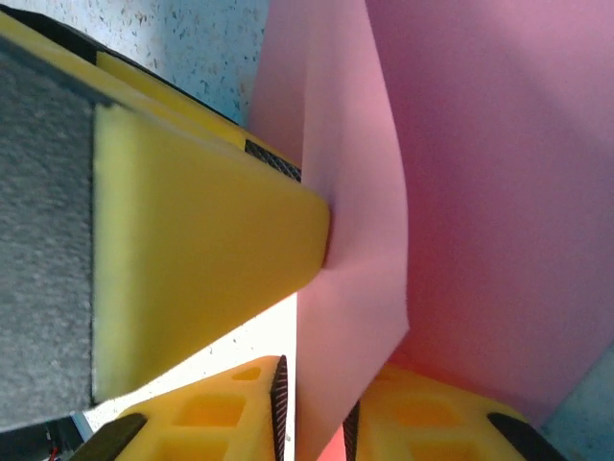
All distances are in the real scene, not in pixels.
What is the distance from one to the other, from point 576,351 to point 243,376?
63 mm

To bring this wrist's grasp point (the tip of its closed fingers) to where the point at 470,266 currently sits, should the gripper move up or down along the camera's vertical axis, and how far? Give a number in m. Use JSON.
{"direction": "up", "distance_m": 0.028}

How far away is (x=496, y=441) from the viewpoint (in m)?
0.055

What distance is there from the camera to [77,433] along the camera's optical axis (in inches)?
15.16

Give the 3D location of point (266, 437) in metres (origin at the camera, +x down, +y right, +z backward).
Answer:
(0.034, -0.007, -0.062)

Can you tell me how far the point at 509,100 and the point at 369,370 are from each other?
0.177 feet

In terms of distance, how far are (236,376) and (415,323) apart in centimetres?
4.1

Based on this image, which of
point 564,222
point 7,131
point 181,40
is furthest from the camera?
point 181,40

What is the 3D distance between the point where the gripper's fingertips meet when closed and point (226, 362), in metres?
0.064

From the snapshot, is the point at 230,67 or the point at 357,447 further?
the point at 230,67

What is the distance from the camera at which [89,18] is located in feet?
0.579

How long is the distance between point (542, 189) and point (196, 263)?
0.187 ft

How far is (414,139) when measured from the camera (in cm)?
7.7

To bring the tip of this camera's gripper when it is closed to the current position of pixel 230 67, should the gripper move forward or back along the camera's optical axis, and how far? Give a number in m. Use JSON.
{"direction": "forward", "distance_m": 0.020}

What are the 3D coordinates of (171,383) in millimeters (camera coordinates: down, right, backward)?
(75, -69, -187)

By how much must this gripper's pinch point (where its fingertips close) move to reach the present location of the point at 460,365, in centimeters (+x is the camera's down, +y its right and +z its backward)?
(-0.7, 3.1, 1.4)

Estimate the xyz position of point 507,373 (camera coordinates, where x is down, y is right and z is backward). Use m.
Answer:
(0.027, 0.039, -0.072)

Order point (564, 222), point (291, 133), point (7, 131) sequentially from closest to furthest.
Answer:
point (7, 131)
point (564, 222)
point (291, 133)

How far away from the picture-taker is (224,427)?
6.0cm

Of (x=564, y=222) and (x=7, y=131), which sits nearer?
(x=7, y=131)

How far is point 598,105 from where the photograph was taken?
56 millimetres

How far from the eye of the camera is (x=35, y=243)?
1.53 inches

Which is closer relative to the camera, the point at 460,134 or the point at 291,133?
the point at 460,134

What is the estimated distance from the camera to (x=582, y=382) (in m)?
0.064

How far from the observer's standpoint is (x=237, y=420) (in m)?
0.072

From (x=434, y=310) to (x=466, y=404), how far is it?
2.1cm

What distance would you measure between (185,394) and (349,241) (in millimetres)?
42
